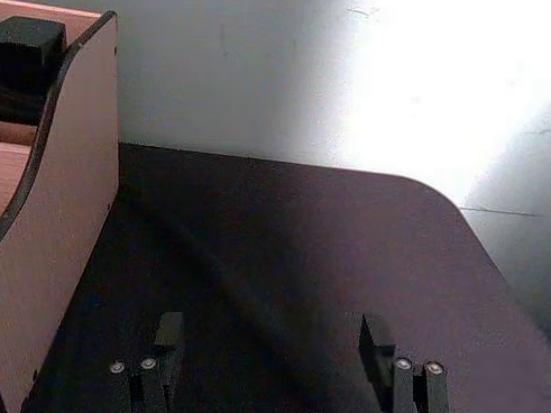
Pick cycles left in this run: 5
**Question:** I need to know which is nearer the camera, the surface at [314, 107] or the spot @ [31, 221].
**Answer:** The spot @ [31, 221]

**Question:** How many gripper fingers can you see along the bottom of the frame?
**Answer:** There are two gripper fingers.

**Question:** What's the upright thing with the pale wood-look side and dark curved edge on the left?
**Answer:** It looks like the side panel of a wooden shelf or organizer.

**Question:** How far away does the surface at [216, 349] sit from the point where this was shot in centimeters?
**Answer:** About 25.2 cm

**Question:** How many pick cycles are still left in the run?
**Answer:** 5 pick cycles

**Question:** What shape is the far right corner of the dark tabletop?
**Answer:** Rounded

